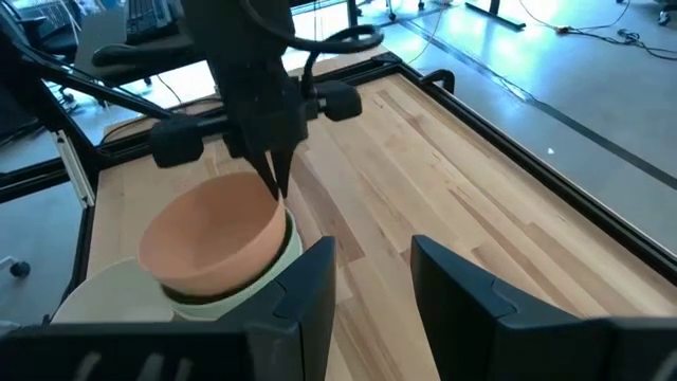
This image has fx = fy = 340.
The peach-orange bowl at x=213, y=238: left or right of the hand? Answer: left
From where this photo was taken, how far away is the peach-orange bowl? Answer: 0.399 m
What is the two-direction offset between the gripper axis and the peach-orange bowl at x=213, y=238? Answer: left 0.165 m, then down 0.136 m
